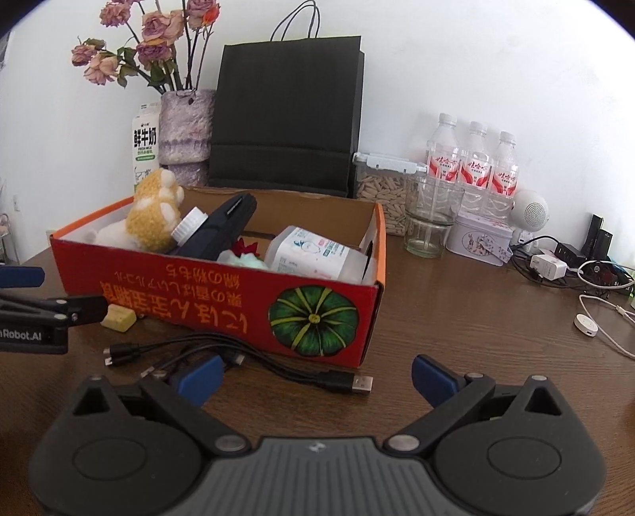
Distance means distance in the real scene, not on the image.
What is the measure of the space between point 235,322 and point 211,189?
271 mm

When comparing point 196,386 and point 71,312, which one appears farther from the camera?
point 71,312

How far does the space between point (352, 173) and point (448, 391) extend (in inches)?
16.63

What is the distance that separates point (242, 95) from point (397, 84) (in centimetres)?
28.5

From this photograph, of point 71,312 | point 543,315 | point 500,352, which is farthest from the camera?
point 543,315

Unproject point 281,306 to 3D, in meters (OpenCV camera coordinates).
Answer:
(-0.024, 0.013, 0.189)

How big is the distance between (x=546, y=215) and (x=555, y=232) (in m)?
0.11

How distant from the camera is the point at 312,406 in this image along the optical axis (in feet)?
0.58

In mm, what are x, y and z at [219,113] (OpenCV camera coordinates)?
(-176, -306, 436)

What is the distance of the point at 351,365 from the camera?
207 mm

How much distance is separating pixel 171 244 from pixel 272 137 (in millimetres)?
276

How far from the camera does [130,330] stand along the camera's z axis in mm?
216

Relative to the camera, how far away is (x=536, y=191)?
465mm

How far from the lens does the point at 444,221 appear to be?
0.38 m

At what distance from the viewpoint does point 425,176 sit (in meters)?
0.41

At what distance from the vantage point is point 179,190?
29.9 centimetres

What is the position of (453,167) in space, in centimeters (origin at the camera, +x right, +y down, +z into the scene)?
(23.5, -20.7, 44.6)

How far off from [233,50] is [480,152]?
0.48m

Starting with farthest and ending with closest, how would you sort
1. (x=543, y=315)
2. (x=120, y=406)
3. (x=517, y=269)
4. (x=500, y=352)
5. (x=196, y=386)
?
(x=517, y=269), (x=543, y=315), (x=500, y=352), (x=196, y=386), (x=120, y=406)

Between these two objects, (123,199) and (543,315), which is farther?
(123,199)

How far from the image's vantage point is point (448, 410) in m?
0.07

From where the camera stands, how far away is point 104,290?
0.22 meters

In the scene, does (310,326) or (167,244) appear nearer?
(310,326)
